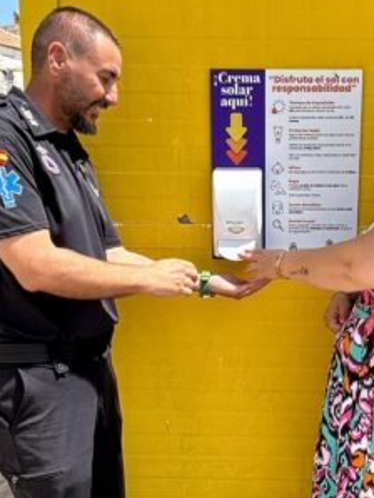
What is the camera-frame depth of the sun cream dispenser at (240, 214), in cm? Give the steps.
Edges: (237, 168), (237, 261)
Physical span parallel to the image plane ≈ 32.8 cm
Span in the image = 261 - 168 = 93 px
Focal length ≈ 630 px
Depth = focal length · physical span / span in the image = 630 · 32.8 / 93 = 222.2 cm
